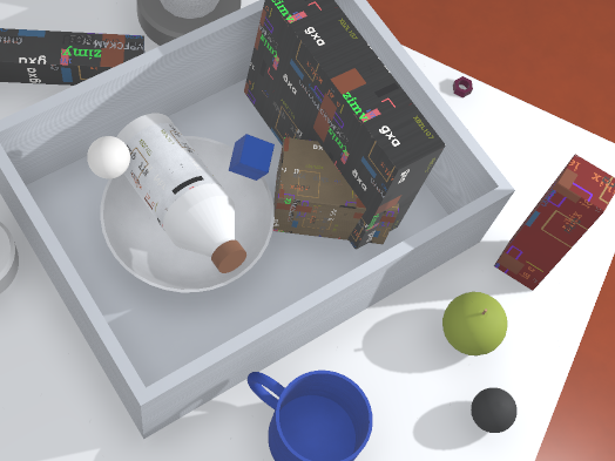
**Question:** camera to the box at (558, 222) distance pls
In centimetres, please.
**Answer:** 93.1

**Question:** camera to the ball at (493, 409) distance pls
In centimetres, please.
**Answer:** 94.8

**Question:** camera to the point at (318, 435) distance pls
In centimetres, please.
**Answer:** 95.4

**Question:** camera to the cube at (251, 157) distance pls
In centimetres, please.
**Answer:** 98.3

